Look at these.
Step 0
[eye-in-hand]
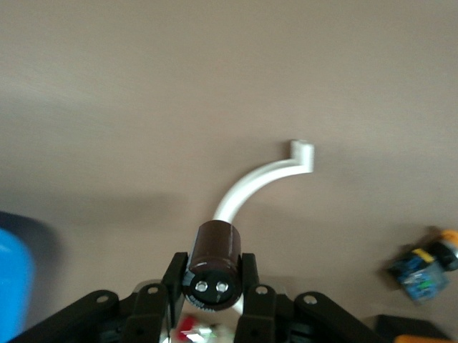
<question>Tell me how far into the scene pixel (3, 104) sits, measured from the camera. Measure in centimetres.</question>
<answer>~22.5 cm</answer>
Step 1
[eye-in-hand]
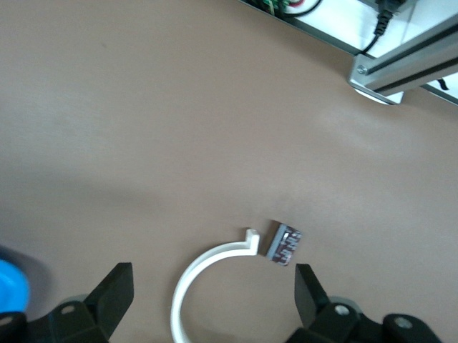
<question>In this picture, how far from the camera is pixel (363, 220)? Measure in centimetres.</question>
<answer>~37.3 cm</answer>
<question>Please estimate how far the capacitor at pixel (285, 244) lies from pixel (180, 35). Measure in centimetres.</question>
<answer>~28.2 cm</answer>
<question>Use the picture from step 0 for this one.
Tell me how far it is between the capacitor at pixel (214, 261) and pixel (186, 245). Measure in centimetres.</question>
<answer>~13.1 cm</answer>
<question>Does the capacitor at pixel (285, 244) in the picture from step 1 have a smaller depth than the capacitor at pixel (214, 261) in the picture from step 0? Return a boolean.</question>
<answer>false</answer>
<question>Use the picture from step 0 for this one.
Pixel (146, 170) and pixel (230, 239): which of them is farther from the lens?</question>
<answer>pixel (146, 170)</answer>
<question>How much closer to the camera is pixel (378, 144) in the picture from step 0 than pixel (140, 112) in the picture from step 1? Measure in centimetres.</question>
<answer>5.1 cm</answer>
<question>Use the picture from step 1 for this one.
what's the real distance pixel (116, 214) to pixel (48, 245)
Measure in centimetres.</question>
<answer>~7.9 cm</answer>
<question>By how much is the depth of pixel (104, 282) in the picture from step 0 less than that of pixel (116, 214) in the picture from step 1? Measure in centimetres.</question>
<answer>6.0 cm</answer>
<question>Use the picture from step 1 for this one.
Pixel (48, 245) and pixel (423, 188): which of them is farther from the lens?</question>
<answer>pixel (423, 188)</answer>
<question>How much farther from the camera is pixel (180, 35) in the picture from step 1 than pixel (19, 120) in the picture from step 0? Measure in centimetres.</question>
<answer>9.9 cm</answer>
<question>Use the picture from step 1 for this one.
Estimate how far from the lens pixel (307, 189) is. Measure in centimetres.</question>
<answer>~35.8 cm</answer>
